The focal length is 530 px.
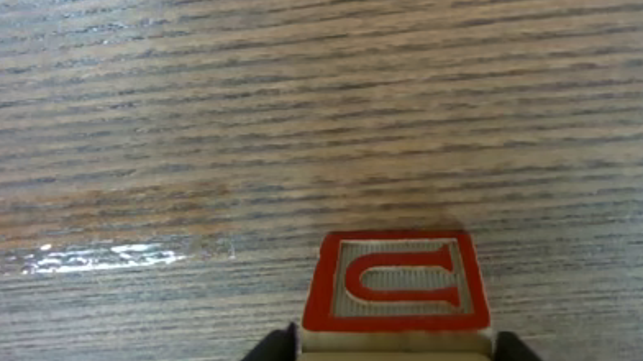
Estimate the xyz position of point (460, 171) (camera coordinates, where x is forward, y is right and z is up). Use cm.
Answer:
(10.1, 2.7, 0.2)

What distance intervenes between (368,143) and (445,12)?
0.091 ft

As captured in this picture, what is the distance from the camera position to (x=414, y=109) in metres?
0.096

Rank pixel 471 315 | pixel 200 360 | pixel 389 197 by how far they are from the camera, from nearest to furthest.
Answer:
pixel 471 315
pixel 389 197
pixel 200 360

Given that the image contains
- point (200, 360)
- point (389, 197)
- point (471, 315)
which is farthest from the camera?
point (200, 360)

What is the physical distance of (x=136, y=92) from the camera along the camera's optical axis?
0.102 m

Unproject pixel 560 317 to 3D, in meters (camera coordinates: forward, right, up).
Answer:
(0.112, 0.053, -0.030)

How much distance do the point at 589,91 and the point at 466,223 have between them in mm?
35

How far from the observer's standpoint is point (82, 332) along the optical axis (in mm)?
129

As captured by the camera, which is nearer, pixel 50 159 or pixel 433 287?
pixel 433 287

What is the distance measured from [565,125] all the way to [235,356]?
0.290 feet

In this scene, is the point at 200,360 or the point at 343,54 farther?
the point at 200,360

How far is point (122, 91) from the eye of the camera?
10.2 cm

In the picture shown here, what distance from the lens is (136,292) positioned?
12.2cm

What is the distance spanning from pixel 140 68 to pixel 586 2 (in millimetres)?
79

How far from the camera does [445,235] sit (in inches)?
4.20

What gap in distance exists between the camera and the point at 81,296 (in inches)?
4.88

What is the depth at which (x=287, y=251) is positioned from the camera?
113 mm

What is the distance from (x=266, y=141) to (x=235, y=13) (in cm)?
2.4

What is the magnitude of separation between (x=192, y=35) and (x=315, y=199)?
3.8 centimetres

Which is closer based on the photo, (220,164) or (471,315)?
(471,315)

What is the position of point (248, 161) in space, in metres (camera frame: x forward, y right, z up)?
(0.105, -0.014, 0.004)

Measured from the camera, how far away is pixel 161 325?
0.410ft
